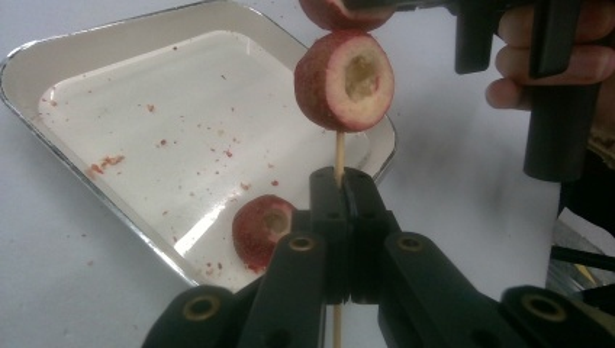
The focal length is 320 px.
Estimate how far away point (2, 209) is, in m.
0.113
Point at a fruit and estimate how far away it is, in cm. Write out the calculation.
Location: (344, 83)
Edges: (344, 31), (344, 131)
Size in the image = 131 − 31 = 100 px
Real size ≈ 2.6 cm
Depth = focal length × real size / size in the image = 320 × 2.6 / 100 = 8.3 cm
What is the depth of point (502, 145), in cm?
27.6
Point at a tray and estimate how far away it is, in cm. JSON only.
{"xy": [157, 105], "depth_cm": 16.0}
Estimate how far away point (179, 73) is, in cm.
17.7
